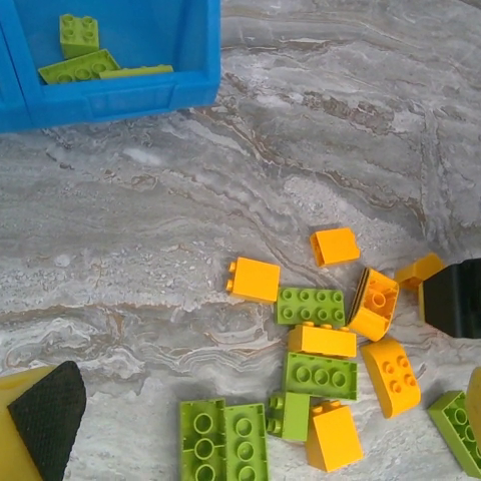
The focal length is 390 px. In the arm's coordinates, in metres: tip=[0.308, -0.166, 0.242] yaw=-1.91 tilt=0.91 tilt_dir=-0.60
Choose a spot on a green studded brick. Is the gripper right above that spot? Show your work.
Green studded brick: at (322, 376)
Going straight down, the gripper lands at: (173, 407)
Offset right in the picture ≈ 0.118 m
Offset up in the picture ≈ 0.026 m
Picture right, in the arm's axes = (cos(yaw), sin(yaw)) = (cos(-1.91), sin(-1.91)) = (-0.333, -0.943)
Picture up, in the arm's axes = (-sin(yaw), cos(yaw)) = (0.943, -0.333)
Move = offset right * picture right + offset up * picture up = 0.118 * (-0.333, -0.943) + 0.026 * (0.943, -0.333) = (-0.015, -0.120) m
New position = tip + move = (0.308, -0.166) + (-0.015, -0.120) = (0.293, -0.286) m
Distance to move = sqrt((-0.015)^2 + (-0.120)^2) = 0.121 m
Lined up (within 0.02 m)? 0.121 >= 0.02, so no
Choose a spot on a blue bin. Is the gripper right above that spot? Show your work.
Blue bin: at (143, 32)
Going straight down, the gripper lands at: (173, 407)
Offset right in the picture ≈ -0.066 m
Offset up in the picture ≈ 0.349 m
Picture right, in the arm's axes = (cos(yaw), sin(yaw)) = (cos(-1.91), sin(-1.91)) = (-0.333, -0.943)
Picture up, in the arm's axes = (-sin(yaw), cos(yaw)) = (0.943, -0.333)
Move = offset right * picture right + offset up * picture up = -0.066 * (-0.333, -0.943) + 0.349 * (0.943, -0.333) = (0.351, -0.054) m
New position = tip + move = (0.308, -0.166) + (0.351, -0.054) = (0.659, -0.220) m
Distance to move = sqrt(0.351^2 + (-0.054)^2) = 0.355 m
Lined up (within 0.02 m)? 0.355 >= 0.02, so no
